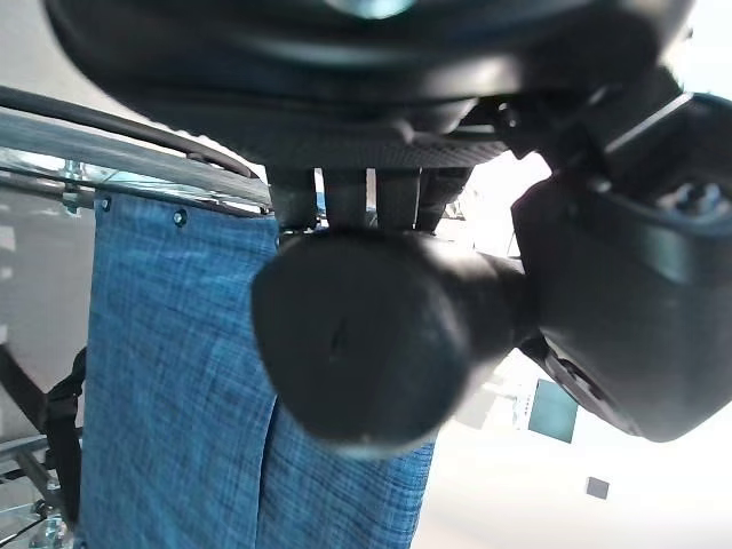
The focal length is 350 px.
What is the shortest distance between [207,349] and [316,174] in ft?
0.59

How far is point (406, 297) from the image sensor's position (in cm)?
4.8

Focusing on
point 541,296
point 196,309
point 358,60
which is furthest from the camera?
point 196,309

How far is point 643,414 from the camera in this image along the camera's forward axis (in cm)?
6.1

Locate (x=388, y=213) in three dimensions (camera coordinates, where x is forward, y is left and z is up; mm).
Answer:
(126, -2, 27)

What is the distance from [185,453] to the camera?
0.814ft

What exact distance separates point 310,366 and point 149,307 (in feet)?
0.90

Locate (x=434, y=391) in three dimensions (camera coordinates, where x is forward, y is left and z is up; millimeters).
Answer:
(46, -7, -14)

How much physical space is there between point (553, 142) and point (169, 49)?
2.34 inches

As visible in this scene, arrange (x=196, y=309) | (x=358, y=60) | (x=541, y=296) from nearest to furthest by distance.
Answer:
(x=358, y=60) → (x=541, y=296) → (x=196, y=309)

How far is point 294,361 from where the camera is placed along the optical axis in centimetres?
5.6

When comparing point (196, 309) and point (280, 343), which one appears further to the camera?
point (196, 309)

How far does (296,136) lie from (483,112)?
0.04 m

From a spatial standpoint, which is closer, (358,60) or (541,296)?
(358,60)

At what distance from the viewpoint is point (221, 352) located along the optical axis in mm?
239

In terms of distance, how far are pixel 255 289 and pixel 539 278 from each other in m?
0.05

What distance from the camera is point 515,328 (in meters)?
0.07

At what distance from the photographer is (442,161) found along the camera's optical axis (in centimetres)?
8.2

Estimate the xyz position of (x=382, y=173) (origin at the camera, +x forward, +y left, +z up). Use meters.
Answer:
(0.113, 0.000, 0.037)

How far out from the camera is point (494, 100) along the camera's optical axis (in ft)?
0.20

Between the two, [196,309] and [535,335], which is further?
[196,309]

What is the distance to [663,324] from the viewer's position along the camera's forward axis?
0.05 m
